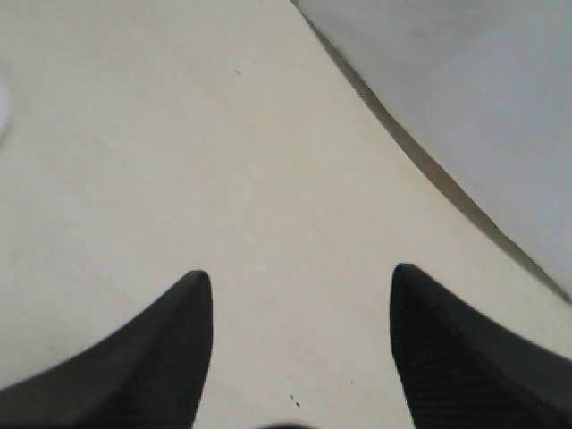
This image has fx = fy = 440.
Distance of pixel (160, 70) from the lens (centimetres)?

approximately 29.7cm

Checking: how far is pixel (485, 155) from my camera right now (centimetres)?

approximately 38.3cm

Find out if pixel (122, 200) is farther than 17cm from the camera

yes

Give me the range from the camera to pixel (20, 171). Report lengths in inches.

approximately 9.0in

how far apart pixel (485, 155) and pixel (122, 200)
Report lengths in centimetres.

approximately 29.9cm

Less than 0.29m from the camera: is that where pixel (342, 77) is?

no

